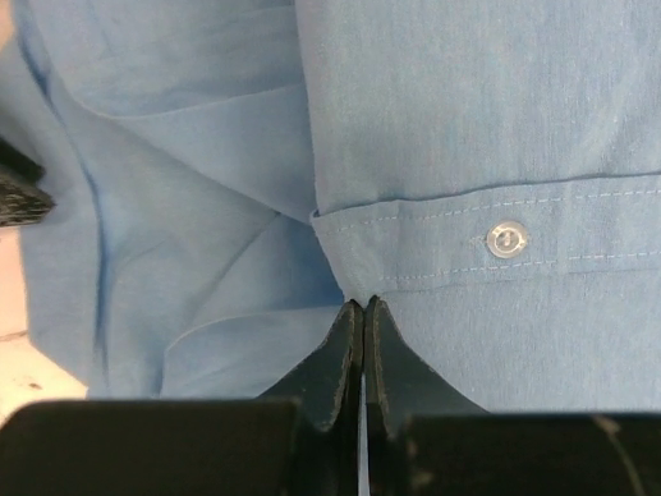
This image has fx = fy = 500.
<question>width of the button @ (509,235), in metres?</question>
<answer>0.013 metres</answer>
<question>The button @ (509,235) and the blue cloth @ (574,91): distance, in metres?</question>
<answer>0.048 metres</answer>
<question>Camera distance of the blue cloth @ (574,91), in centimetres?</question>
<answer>15.1 centimetres</answer>
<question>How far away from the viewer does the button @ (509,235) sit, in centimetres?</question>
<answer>16.0 centimetres</answer>
